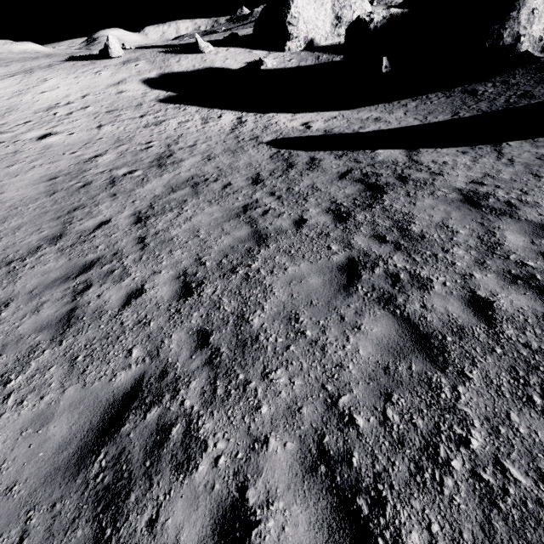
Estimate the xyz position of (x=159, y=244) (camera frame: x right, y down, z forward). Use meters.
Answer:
(-2.80, -0.69, 6.77)

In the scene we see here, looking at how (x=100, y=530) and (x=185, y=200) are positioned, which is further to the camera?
(x=185, y=200)

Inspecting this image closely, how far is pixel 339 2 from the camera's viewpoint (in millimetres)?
29938

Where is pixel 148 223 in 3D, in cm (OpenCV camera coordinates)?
(-354, -137, 778)

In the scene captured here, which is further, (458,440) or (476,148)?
(476,148)

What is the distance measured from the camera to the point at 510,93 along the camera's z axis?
1477cm

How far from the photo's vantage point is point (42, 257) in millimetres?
6789

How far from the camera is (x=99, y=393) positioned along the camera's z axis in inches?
143

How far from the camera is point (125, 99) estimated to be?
21438mm

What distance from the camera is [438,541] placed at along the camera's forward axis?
2121 millimetres

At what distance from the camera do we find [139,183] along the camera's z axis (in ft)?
34.6

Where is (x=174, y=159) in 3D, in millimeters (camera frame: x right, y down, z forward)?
(-4534, -5247, 12672)

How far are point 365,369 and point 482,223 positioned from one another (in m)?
4.65

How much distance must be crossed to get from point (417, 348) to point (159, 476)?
3.29m

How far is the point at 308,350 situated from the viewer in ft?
12.2

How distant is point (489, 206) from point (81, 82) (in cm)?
3103

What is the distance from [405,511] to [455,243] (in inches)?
183

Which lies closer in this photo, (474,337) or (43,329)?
(474,337)

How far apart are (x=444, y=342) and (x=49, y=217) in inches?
435

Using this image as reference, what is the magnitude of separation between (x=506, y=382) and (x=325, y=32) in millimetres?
40462

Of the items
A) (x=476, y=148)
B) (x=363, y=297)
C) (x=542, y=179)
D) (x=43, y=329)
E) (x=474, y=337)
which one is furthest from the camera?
(x=476, y=148)

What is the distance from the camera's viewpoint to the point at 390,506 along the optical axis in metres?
2.33

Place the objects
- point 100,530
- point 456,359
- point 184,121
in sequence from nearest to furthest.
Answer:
point 100,530, point 456,359, point 184,121
